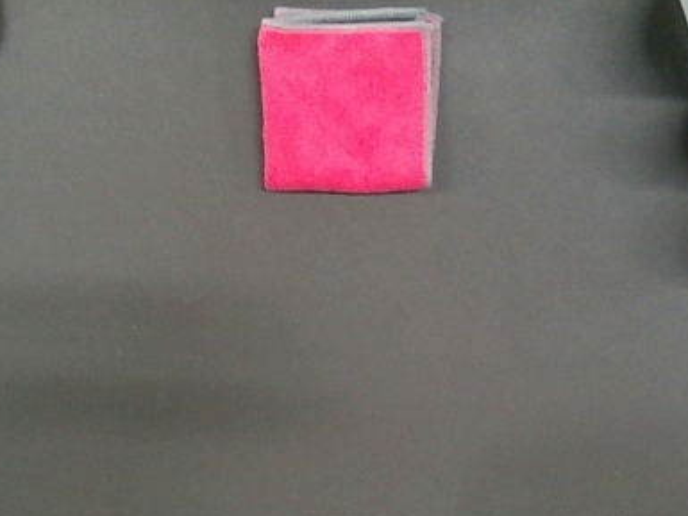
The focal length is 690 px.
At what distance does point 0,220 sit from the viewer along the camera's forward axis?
528 mm

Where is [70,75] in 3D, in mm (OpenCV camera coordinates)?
(-198, -131, 507)

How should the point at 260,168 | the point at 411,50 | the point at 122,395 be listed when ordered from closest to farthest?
the point at 411,50 → the point at 260,168 → the point at 122,395

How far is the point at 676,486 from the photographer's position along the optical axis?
563 mm

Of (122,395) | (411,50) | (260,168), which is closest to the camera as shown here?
(411,50)

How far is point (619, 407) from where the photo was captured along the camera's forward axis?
55.0 centimetres

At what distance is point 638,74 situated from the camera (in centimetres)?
50.1

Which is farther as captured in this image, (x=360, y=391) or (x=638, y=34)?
(x=360, y=391)

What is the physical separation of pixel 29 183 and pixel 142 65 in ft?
0.409

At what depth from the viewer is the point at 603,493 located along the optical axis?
0.565 metres

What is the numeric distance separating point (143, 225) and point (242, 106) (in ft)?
0.384

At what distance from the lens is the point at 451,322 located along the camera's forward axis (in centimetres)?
53.8

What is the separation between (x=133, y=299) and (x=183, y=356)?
6.0 cm

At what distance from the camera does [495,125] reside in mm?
509

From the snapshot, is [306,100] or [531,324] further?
[531,324]

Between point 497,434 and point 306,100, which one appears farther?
point 497,434

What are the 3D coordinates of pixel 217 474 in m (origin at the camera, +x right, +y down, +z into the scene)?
(-0.107, 0.183, 0.567)

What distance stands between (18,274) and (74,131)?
0.122 m

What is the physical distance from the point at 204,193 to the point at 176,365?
5.53 inches

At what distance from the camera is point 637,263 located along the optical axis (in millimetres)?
527

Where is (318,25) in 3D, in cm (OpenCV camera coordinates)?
(-1.8, -15.7, 48.8)

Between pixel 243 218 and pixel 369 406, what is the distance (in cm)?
18.0

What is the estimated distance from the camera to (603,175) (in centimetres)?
51.5
